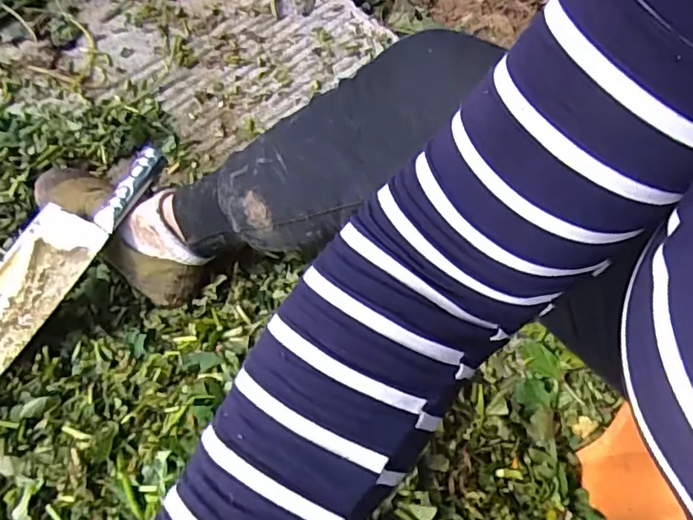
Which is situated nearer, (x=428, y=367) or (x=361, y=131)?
(x=428, y=367)

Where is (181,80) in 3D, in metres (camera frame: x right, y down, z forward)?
(-0.251, -0.275, 0.859)

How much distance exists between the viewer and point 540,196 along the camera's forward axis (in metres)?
0.208

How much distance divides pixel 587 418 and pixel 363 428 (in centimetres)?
48.0

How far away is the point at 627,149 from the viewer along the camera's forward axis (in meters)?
0.183

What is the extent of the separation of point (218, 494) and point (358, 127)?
1.011 feet

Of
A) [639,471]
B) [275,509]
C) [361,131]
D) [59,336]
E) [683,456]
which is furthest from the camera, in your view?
[59,336]

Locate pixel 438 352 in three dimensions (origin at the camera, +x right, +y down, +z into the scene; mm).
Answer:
(42, 42, 251)

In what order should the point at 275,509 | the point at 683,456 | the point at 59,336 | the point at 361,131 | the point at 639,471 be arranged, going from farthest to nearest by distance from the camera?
the point at 59,336 > the point at 639,471 > the point at 361,131 > the point at 275,509 > the point at 683,456

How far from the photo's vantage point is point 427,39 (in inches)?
17.16

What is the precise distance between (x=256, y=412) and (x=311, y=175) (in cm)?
29.3

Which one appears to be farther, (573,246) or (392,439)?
(392,439)

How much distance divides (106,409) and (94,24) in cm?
64.0

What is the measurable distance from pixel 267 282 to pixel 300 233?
170mm

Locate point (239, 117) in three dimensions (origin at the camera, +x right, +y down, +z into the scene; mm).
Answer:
(-160, -215, 841)

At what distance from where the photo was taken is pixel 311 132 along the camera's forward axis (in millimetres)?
500

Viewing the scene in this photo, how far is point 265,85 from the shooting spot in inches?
34.41

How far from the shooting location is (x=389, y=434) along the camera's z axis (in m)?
0.244

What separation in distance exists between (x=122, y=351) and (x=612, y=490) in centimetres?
53.2

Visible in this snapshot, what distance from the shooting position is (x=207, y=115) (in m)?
0.838

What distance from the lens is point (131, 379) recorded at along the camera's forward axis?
1.950ft

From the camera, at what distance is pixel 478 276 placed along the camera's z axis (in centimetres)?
24.2

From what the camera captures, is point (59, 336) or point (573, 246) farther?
point (59, 336)
